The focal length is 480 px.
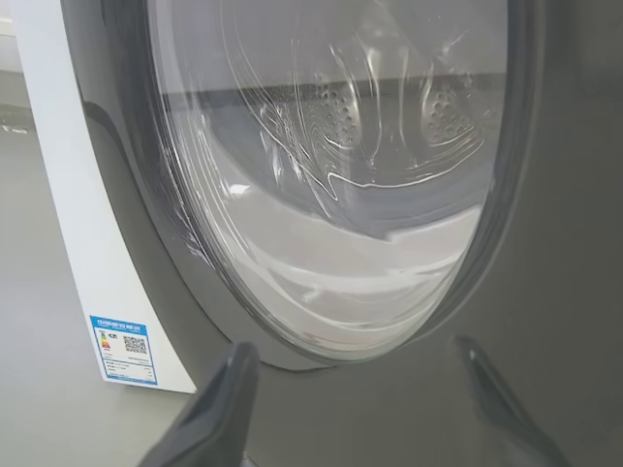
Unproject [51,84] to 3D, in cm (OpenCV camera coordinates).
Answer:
(-21.6, -12.4, 43.8)

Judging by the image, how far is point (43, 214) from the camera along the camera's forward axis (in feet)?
3.283

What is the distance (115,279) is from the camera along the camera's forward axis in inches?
21.32

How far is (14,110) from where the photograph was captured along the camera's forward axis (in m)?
1.301

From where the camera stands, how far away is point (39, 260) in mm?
882

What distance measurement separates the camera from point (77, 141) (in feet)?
1.508

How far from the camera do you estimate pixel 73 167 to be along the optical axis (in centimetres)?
47.5

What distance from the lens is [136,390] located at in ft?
2.156

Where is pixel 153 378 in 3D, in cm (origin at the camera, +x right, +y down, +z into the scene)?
(-19.8, 18.4, 62.4)

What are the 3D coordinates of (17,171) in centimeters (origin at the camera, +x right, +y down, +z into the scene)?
(-64.1, -13.4, 114.2)

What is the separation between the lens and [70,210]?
50.2cm

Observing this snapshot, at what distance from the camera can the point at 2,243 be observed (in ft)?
2.998
